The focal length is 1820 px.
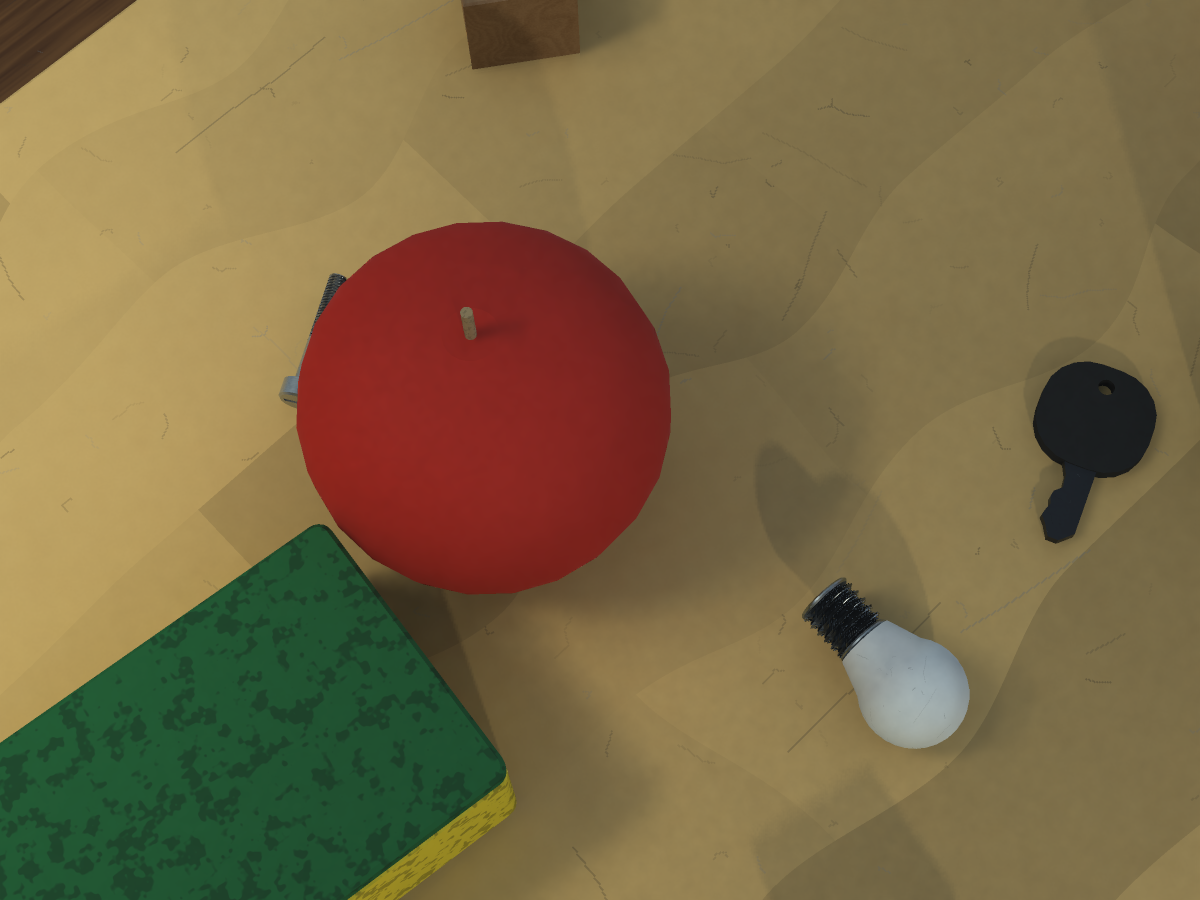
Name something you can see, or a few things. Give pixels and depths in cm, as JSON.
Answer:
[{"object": "bulb", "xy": [892, 670], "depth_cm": 39.8}]

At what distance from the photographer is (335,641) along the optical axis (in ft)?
1.260

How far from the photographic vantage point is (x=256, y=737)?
1.236 ft

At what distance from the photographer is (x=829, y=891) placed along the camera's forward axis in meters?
0.403

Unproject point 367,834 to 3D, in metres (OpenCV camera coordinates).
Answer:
(-0.047, 0.078, 0.369)

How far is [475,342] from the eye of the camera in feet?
1.213

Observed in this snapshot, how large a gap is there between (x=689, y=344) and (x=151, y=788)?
16.9 centimetres

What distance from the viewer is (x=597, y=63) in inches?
19.04

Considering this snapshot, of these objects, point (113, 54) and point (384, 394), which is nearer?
point (384, 394)

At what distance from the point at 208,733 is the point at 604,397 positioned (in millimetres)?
107

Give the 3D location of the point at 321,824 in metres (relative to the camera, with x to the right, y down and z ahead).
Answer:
(-0.056, 0.076, 0.370)

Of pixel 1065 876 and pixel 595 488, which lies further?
pixel 1065 876

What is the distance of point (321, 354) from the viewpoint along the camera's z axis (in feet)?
1.260

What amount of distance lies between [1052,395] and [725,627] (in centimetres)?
9.8

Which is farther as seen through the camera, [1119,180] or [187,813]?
[1119,180]

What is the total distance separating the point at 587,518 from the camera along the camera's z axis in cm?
38.1

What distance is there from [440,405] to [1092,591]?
16.5 cm

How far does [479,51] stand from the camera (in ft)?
1.561
